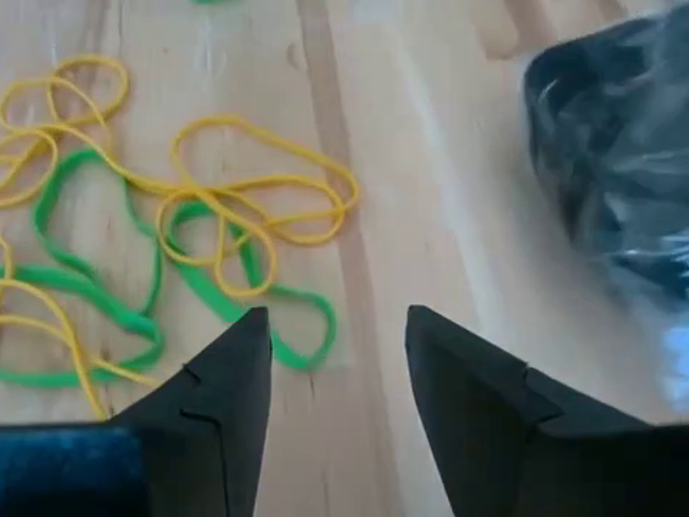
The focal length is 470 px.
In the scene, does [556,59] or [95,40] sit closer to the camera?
[556,59]

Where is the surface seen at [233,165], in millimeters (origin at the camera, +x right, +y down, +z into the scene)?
(-44, -37, 183)

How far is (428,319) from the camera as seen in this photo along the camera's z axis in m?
0.10

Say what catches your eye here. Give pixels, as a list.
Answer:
- yellow-and-green bands (118, 259)

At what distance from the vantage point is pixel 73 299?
149 millimetres

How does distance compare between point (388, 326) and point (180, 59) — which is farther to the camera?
point (180, 59)

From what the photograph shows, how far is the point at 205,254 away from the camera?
0.535ft

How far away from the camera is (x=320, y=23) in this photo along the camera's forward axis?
22.9 cm

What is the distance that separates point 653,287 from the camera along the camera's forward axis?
0.14m

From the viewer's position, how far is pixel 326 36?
225mm

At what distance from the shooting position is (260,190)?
7.03 inches

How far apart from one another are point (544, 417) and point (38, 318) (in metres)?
0.15

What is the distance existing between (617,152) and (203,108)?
154 millimetres

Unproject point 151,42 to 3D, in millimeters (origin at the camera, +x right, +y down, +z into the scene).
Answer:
(-91, -102, 211)

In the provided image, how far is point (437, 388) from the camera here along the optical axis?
0.09 meters

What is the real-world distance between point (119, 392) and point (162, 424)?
95 mm

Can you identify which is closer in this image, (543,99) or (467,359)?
(467,359)

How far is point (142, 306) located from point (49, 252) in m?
0.04
